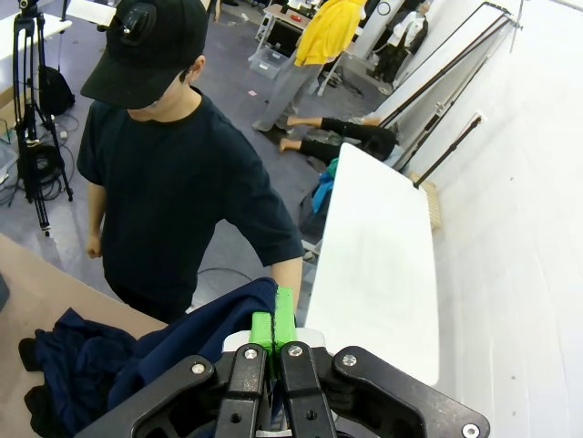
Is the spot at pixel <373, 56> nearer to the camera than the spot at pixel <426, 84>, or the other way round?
The spot at pixel <426, 84>

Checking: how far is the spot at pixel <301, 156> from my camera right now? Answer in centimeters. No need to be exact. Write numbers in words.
Two hundred ninety-five centimetres

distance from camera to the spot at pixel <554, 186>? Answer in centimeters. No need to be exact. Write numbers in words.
One hundred thirty-six centimetres

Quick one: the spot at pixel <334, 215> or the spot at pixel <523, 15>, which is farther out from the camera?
The spot at pixel <523, 15>

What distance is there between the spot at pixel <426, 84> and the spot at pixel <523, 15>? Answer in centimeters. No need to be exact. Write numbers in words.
One hundred twenty-six centimetres

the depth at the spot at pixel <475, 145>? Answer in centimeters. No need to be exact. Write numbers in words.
Two hundred twenty-four centimetres

